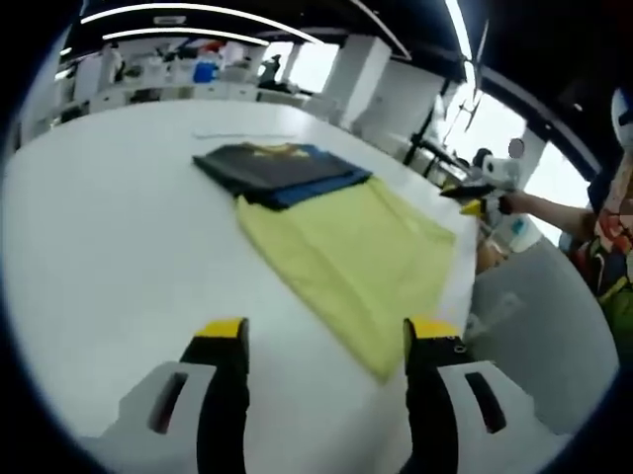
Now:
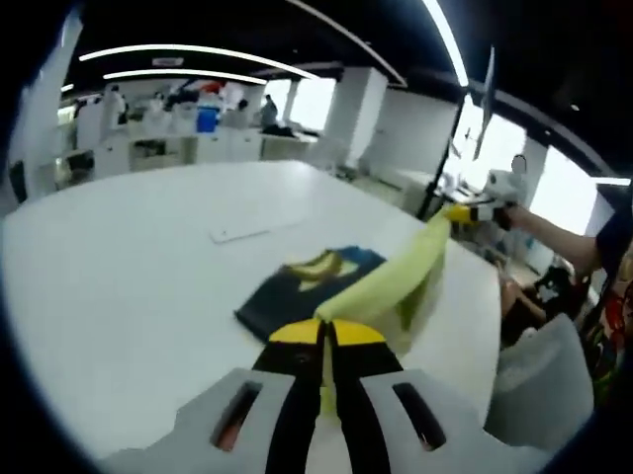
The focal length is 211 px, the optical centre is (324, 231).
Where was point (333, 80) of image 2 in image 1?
[337, 46]
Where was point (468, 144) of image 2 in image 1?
[462, 114]
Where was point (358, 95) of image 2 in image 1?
[360, 62]
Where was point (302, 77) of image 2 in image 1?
[305, 41]
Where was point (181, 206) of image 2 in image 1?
[171, 119]
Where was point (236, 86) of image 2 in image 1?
[237, 46]
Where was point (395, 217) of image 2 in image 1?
[373, 153]
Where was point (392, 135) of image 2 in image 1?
[389, 104]
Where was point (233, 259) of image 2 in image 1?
[208, 144]
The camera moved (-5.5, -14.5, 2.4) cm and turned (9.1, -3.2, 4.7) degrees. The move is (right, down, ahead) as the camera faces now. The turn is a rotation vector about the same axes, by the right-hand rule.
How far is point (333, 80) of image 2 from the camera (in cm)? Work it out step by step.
Match in image 1: (337, 46)
Lens distortion: too large to triangulate
Depth ≈ 421.2 cm
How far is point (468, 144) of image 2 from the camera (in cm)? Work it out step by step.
Match in image 1: (462, 114)
Lens distortion: too large to triangulate
Depth ≈ 151.1 cm
